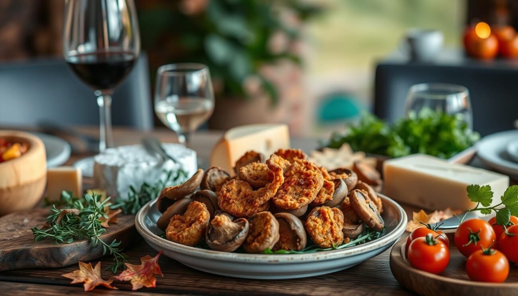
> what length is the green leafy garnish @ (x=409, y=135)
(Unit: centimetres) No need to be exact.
roughly 22 cm
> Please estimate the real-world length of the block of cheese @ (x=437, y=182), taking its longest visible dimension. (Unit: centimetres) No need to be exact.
roughly 16 cm
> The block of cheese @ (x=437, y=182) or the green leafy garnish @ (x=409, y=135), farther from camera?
the green leafy garnish
